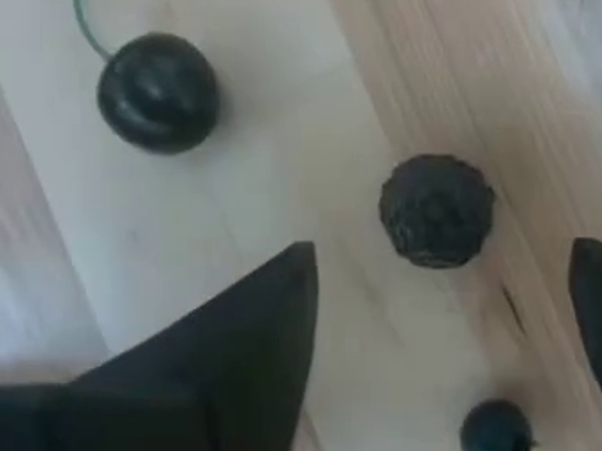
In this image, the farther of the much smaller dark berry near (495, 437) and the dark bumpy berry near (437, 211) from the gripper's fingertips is the much smaller dark berry.
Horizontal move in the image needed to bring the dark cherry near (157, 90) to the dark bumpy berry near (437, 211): right.
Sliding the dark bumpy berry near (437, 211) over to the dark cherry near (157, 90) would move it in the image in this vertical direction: up.
